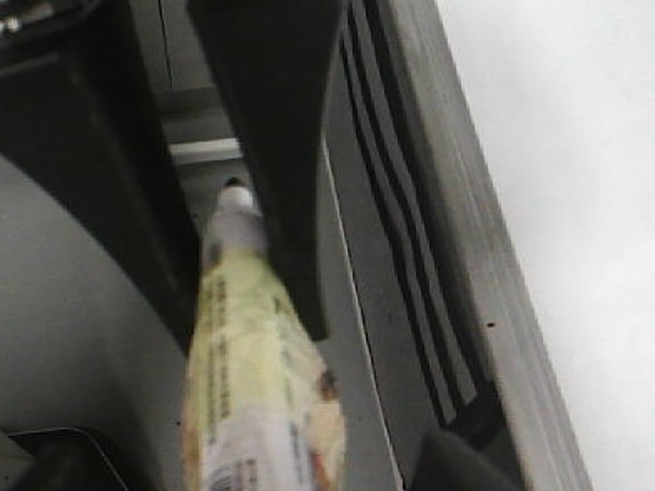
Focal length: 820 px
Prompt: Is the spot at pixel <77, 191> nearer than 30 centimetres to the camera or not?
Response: Yep.

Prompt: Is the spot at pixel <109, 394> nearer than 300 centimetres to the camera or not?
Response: Yep.

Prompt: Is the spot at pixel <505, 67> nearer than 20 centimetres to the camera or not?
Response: Nope.

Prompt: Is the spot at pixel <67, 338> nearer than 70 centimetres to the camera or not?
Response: Nope.

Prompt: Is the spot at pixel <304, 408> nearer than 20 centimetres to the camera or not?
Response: Yep.

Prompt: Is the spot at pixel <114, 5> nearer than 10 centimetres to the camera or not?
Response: Nope.

